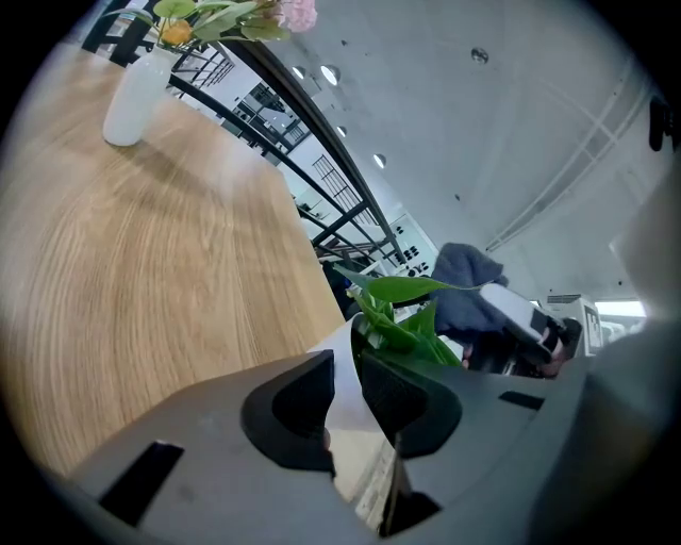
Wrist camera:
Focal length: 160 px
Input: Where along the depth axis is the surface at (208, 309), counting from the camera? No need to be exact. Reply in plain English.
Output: The distance from the camera to the surface at (208, 309) is 0.12 meters.
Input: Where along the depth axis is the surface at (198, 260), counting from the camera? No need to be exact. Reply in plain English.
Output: The distance from the camera to the surface at (198, 260) is 0.14 meters.
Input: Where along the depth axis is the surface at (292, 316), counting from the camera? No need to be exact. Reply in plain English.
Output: The distance from the camera to the surface at (292, 316) is 0.21 meters.
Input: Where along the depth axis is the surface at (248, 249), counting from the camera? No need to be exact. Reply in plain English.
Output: The distance from the camera to the surface at (248, 249) is 0.21 meters.
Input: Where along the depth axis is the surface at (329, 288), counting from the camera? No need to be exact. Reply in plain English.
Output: The distance from the camera to the surface at (329, 288) is 0.35 meters.
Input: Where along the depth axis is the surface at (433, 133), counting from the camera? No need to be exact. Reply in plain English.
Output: The distance from the camera to the surface at (433, 133) is 2.74 meters.
